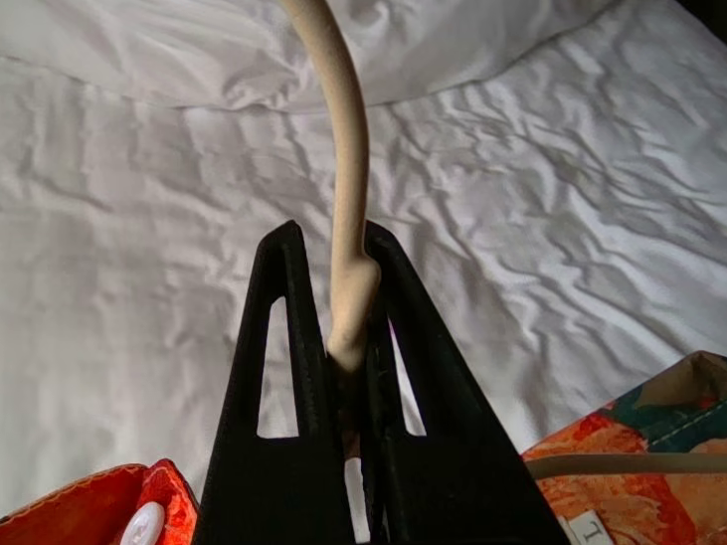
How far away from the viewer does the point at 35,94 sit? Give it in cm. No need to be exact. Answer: 79 cm
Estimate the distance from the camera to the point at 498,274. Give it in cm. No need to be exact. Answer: 64 cm
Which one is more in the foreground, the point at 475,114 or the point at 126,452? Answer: the point at 126,452
